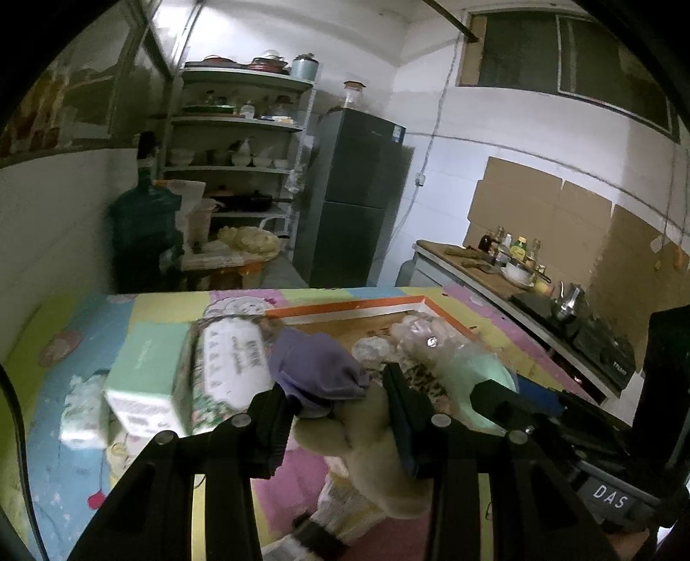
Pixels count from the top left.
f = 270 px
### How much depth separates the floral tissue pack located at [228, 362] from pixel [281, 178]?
69.7 inches.

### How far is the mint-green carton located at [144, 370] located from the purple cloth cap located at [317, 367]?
6.3 inches.

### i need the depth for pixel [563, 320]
28.7 inches.

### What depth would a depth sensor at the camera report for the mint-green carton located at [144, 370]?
6.2 inches.

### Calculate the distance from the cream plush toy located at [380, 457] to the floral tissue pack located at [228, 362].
6.3 inches.

